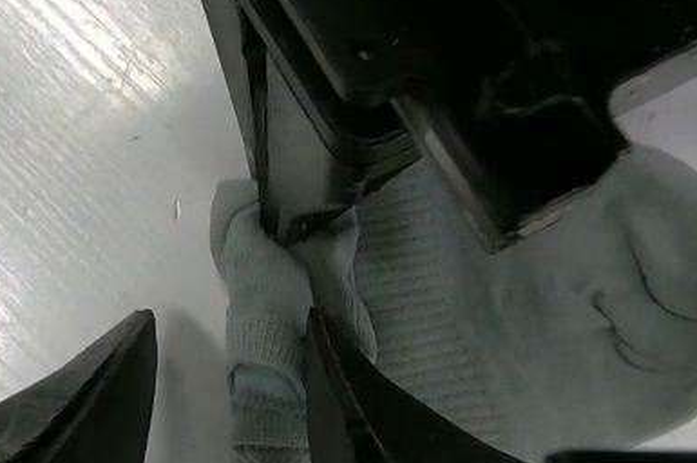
The grey cloth near (587, 337) lies roughly nine centimetres from the fingertips.
